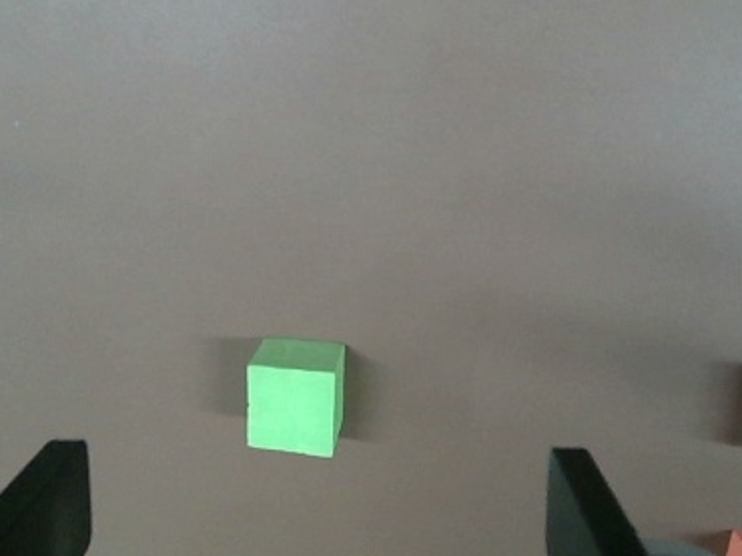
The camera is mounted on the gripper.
Is the green cube located at (x=293, y=374) positioned less than 800mm from the arm's fingertips? Yes
